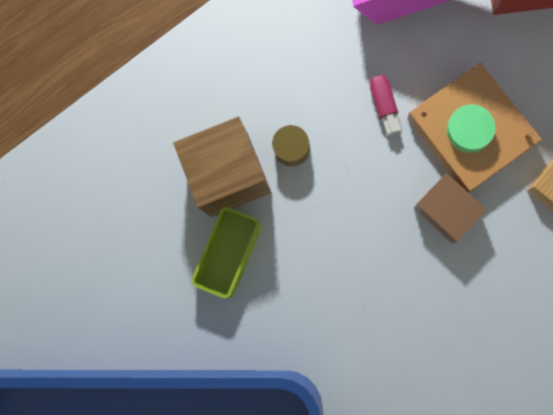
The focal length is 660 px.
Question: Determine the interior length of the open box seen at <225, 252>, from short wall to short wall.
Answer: 6.1cm.

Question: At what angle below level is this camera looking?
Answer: 80 deg.

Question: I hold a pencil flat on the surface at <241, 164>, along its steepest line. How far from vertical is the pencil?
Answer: 90 deg.

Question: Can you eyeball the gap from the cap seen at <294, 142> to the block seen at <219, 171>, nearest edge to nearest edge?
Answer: 1.4cm.

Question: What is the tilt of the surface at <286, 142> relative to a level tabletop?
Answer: 0 deg.

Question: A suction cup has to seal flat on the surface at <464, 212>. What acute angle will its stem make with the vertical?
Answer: 0 deg.

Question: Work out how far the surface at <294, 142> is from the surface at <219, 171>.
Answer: 6.9cm.

